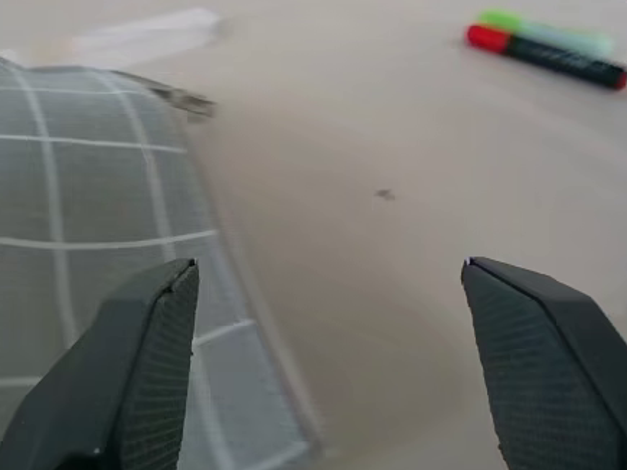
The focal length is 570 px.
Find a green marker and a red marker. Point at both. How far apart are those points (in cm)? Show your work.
Green marker: pixel (594, 45), depth ~ 45.2 cm
Red marker: pixel (492, 39), depth ~ 45.5 cm
Offset in the image plane ~ 8.2 cm
Depth offset = 45.5 - 45.2 = 0.3 cm
Straight-line distance = sqrt(offset in the image plane**2 + depth offset**2) = sqrt(8.2**2 + 0.3**2) = 8.2 cm
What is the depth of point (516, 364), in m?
0.083
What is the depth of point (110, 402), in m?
0.062
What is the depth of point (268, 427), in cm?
17.0
